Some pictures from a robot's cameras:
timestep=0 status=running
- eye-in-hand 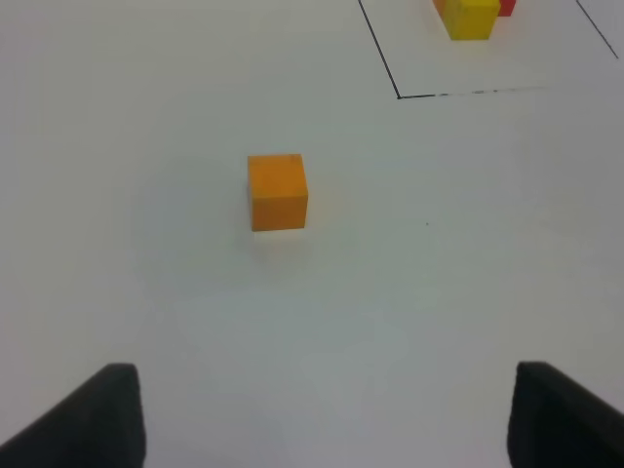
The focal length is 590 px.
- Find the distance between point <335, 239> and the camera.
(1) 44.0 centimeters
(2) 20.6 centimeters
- 1
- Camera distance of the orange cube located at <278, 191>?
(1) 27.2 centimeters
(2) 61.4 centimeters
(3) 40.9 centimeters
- 3
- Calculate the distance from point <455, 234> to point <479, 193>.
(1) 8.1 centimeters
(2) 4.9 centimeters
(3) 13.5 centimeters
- 2
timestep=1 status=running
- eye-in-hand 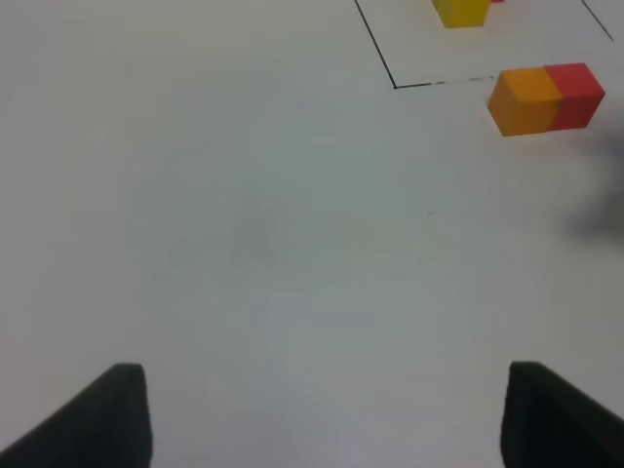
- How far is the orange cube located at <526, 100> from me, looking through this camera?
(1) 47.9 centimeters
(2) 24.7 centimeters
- 1
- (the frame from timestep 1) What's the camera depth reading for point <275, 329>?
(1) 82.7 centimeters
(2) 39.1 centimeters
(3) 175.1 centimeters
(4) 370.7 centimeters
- 2
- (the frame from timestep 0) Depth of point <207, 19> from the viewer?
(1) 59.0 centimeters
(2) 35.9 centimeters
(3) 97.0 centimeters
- 1
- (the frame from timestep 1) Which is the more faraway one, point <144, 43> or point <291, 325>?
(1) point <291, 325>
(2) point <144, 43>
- 2
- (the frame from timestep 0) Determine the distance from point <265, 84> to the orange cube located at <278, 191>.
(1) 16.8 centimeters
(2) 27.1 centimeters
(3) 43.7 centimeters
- 1
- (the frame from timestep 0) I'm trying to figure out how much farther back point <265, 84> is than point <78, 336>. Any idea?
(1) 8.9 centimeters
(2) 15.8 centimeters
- 2
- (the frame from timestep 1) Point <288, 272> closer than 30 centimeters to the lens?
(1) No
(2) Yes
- 1
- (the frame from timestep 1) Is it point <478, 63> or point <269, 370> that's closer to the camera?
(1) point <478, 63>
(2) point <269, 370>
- 2
